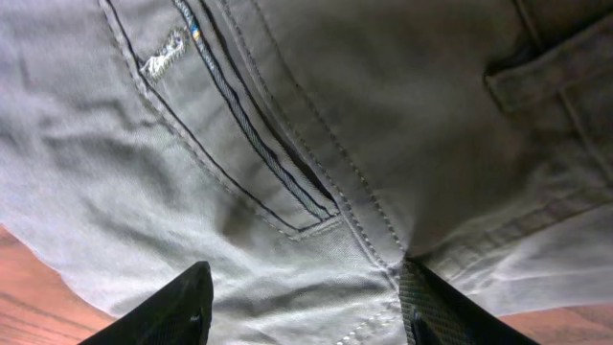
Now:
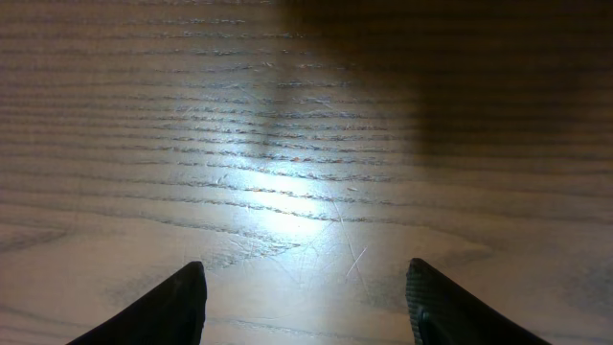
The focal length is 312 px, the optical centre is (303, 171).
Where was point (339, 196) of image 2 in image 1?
hidden
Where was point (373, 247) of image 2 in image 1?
hidden
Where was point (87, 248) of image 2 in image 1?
hidden
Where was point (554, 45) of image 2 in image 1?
out of view
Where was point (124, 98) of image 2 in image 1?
hidden
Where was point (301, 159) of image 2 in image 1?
hidden
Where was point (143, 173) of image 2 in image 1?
hidden
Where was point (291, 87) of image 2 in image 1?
hidden
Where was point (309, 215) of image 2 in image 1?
hidden
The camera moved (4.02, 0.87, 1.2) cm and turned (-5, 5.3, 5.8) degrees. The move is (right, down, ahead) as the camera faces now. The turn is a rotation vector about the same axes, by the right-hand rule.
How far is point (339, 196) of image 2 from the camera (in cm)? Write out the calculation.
In image 1: hidden, so can't triangulate
Depth ≈ 12.9 cm
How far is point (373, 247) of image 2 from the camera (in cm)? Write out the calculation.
In image 1: hidden, so can't triangulate
Depth ≈ 14.0 cm
